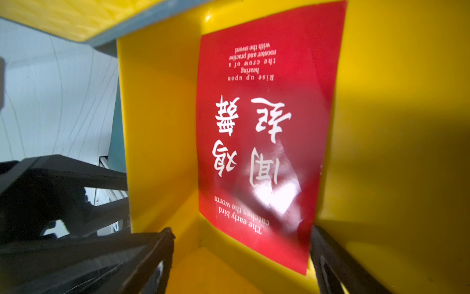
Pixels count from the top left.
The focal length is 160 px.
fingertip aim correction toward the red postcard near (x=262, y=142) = Right 0.014m, up 0.044m.
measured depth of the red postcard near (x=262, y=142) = 0.100m.
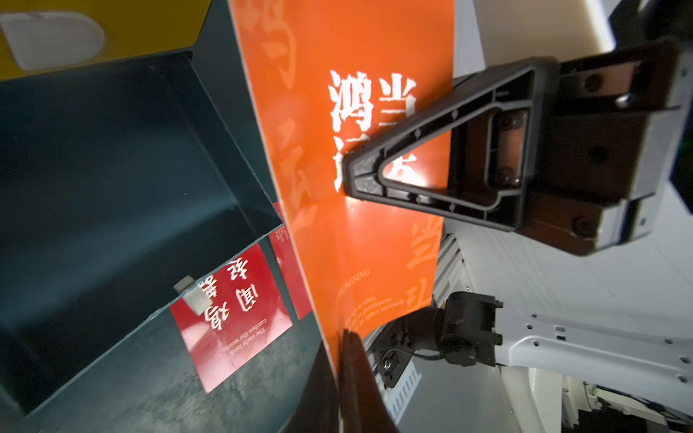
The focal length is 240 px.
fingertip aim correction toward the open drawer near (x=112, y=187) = Left 0.194m, up 0.012m.
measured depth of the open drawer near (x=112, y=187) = 0.204m.
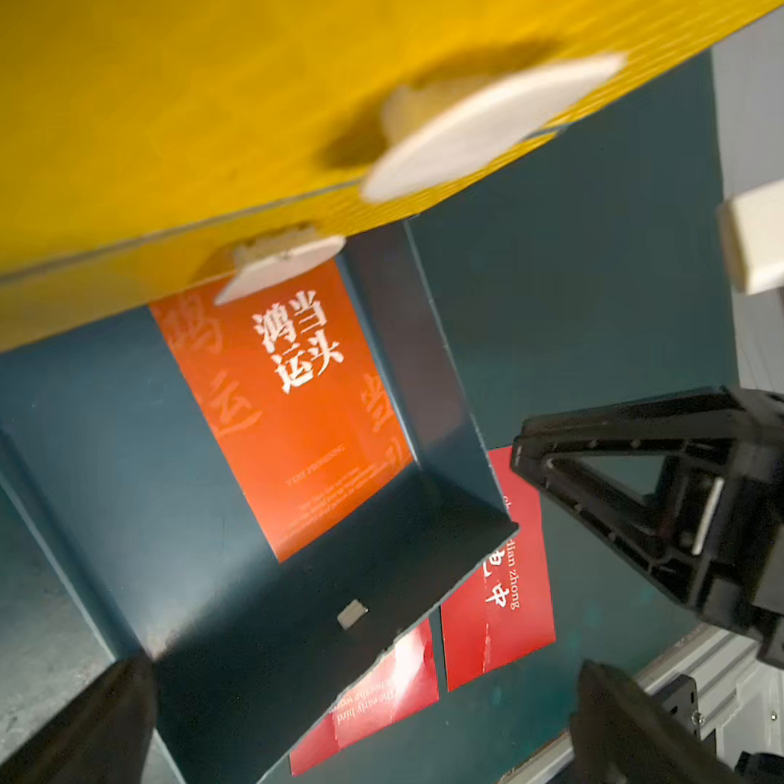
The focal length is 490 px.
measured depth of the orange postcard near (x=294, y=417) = 0.258m.
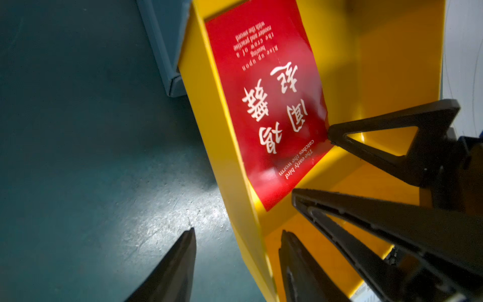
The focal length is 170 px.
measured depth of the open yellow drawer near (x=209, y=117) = 0.084m.
